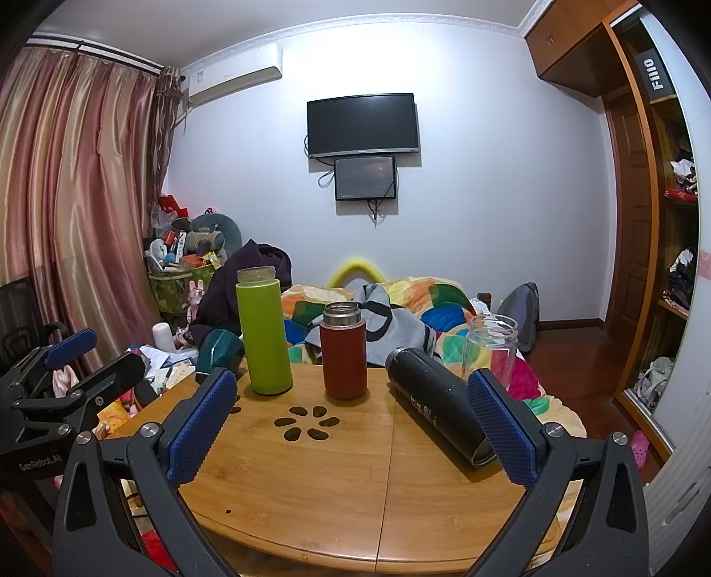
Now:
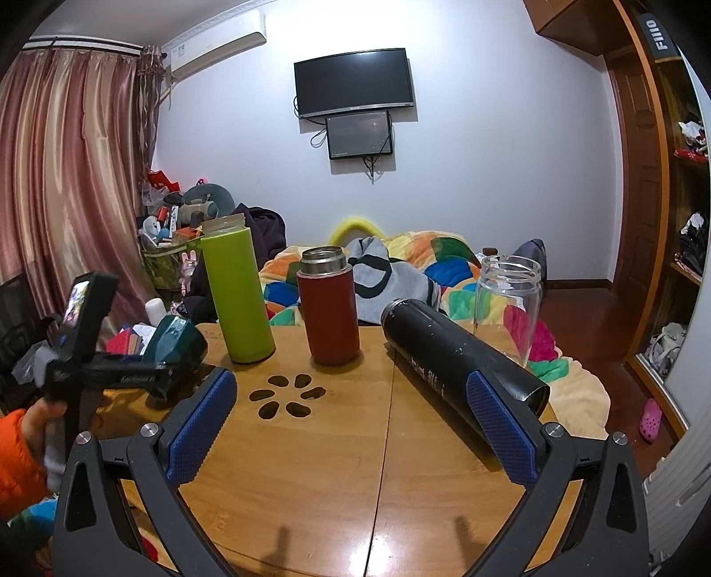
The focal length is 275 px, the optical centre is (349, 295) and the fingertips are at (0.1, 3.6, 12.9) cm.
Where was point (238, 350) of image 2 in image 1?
[260, 383]
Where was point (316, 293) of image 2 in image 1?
[334, 341]
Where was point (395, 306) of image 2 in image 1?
[398, 353]
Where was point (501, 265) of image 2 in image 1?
[486, 321]
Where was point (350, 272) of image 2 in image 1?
[364, 325]
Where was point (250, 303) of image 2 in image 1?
[275, 345]
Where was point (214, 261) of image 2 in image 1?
[248, 308]
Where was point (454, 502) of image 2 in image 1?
[444, 502]
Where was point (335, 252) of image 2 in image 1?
[353, 309]
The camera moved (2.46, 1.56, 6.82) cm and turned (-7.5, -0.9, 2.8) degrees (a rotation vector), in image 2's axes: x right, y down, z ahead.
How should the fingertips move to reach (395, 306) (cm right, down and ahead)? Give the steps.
Same point in image 1: (398, 353)
Lens distortion: small
Without the rotation = (398, 353) rotated by (7.5, 0.9, -2.8) degrees = (403, 314)
Parallax in x = 403 - 395 = 8 px, too small to triangulate
Depth by eye ≈ 31.2 cm
Right of the camera = (x - centre x) · depth / focal length = (395 - 349) · 31.2 / 275 = 5.2 cm
Down from the camera = (y - centre y) · depth / focal length = (306 - 295) · 31.2 / 275 = 1.2 cm
From the fingertips = (right, down, depth) - fingertips = (5.2, 1.2, 31.2) - (0.1, 3.6, 12.9) = (5.1, -2.4, 18.3) cm
Between the fingers? no
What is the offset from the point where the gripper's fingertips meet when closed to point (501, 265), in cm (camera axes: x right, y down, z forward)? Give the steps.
Same point in image 1: (486, 321)
Lens distortion: too large to triangulate
Depth by eye ≈ 24.0 cm
Right of the camera ≈ 15.0 cm
Down from the camera ≈ -2.9 cm
From the fingertips = (right, down, depth) - fingertips = (15.0, -2.9, 24.0) - (0.1, 3.6, 12.9) = (14.9, -6.5, 11.1) cm
Between the fingers? no
